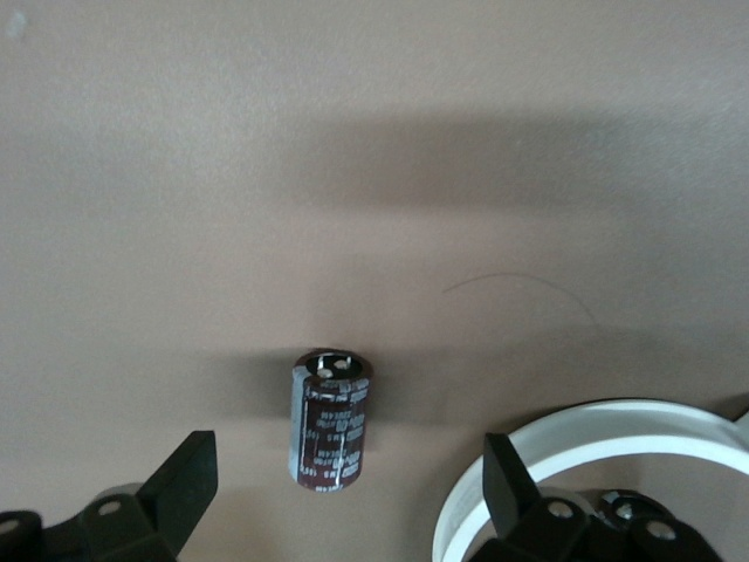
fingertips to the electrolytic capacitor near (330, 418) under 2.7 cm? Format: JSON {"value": true}
